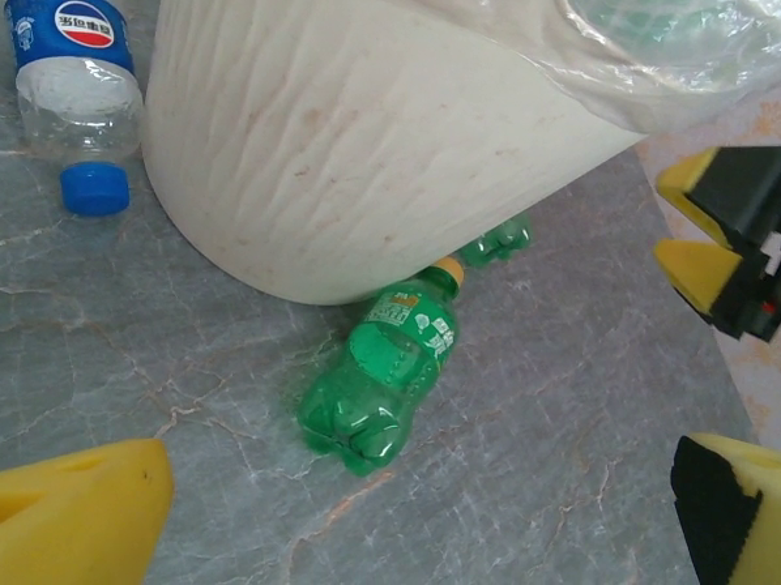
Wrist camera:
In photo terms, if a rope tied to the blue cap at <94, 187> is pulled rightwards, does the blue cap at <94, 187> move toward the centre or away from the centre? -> toward the centre
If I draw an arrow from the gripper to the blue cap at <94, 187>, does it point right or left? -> left
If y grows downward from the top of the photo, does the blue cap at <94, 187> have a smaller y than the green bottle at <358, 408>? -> yes
